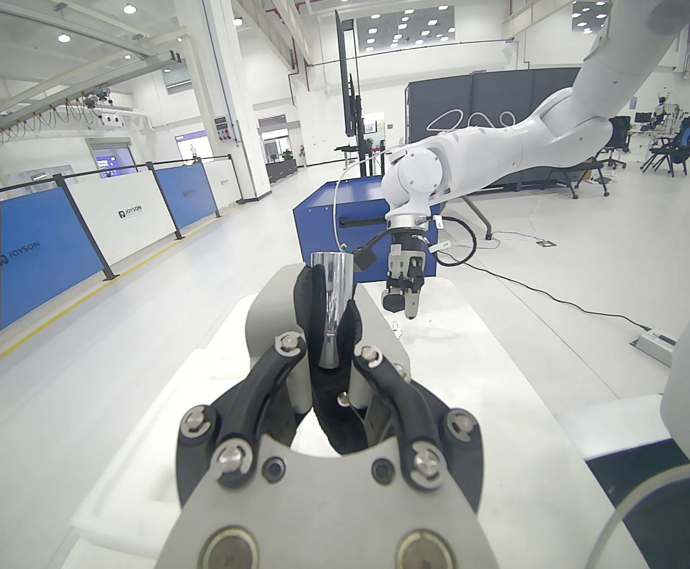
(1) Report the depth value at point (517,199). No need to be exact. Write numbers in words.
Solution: Three hundred forty-five centimetres
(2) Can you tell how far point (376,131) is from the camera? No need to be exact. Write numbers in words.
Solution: Five hundred seventy-three centimetres
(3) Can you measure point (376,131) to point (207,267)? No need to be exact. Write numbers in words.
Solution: Five hundred four centimetres
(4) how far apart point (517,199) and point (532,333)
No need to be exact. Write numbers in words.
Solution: Three hundred three centimetres
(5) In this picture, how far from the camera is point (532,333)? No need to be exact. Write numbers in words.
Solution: One hundred twenty-nine centimetres
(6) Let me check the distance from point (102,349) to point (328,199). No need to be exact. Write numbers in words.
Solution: One hundred ninety-two centimetres
